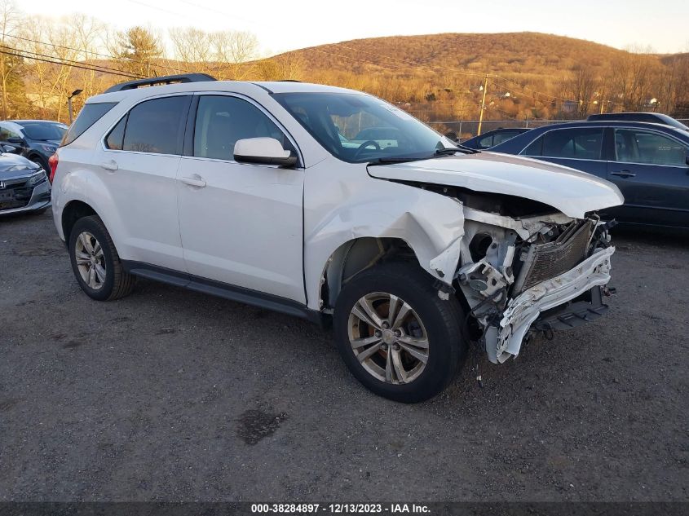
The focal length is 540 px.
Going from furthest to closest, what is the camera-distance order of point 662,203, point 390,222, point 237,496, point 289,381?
point 662,203
point 289,381
point 390,222
point 237,496

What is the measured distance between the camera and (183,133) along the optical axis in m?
4.12

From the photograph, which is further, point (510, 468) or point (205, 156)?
point (205, 156)

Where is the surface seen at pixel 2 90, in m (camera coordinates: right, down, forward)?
(-29.97, -14.66, 47.25)

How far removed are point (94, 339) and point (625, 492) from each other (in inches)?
147

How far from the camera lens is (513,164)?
3.46m

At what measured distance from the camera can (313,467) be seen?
2678 millimetres

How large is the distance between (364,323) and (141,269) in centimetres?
223

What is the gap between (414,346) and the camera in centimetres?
311

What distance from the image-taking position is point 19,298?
205 inches

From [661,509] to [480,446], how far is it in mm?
834

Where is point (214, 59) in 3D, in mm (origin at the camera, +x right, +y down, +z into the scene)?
(-15978, -24419, 66375)

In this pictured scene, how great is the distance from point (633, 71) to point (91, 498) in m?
60.5

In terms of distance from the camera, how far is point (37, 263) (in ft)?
21.2

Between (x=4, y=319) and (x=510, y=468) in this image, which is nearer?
(x=510, y=468)

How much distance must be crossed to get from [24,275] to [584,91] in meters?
63.3

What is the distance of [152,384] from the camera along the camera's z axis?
353 cm

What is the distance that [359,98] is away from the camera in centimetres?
434

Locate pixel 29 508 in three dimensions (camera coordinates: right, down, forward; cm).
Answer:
(-141, 112, 241)

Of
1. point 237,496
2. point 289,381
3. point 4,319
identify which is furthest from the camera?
point 4,319

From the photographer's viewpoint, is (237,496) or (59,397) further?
(59,397)

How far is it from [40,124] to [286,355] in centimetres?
1291

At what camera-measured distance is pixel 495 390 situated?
3391 millimetres
